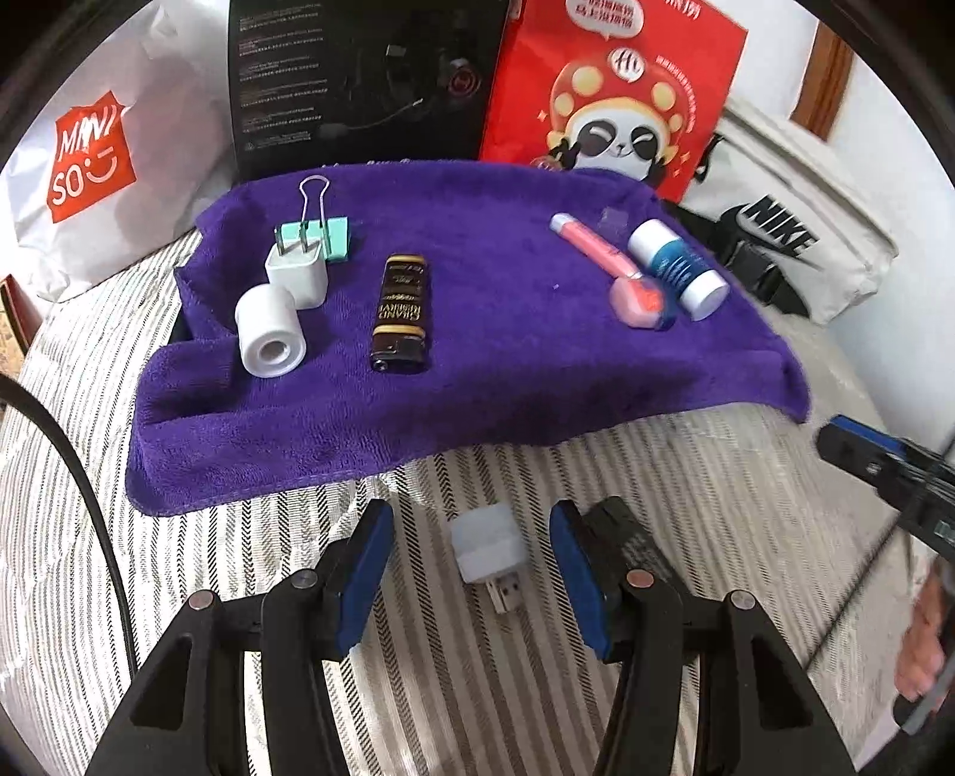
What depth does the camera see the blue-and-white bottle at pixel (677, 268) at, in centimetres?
20.1cm.

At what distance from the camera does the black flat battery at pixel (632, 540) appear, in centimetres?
12.0cm.

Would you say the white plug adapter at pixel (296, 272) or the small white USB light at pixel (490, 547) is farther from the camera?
The white plug adapter.

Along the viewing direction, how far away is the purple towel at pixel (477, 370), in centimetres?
16.0cm.

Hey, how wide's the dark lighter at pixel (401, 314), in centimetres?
2.5cm.

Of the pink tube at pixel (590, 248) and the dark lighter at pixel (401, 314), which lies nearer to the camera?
The dark lighter.

